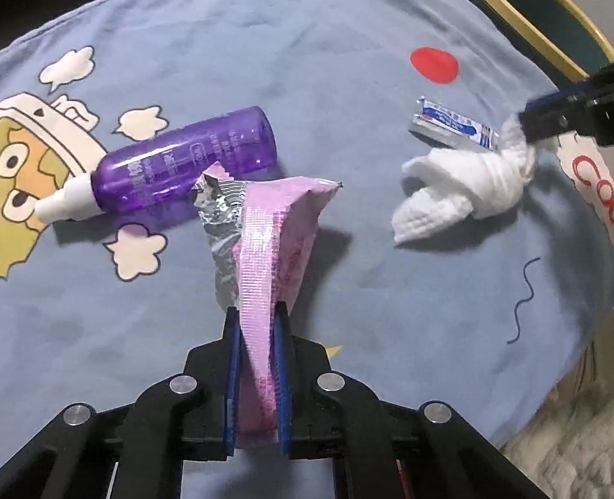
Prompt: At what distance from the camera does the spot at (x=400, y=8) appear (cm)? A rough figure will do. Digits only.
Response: 23

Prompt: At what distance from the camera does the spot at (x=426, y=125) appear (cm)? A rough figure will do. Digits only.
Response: 19

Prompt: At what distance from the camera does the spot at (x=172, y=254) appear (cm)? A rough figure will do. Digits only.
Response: 16

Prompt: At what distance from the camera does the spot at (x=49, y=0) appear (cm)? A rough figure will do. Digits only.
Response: 49

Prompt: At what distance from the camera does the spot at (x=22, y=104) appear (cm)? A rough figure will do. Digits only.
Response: 17

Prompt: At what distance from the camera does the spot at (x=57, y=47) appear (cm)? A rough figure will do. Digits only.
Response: 18

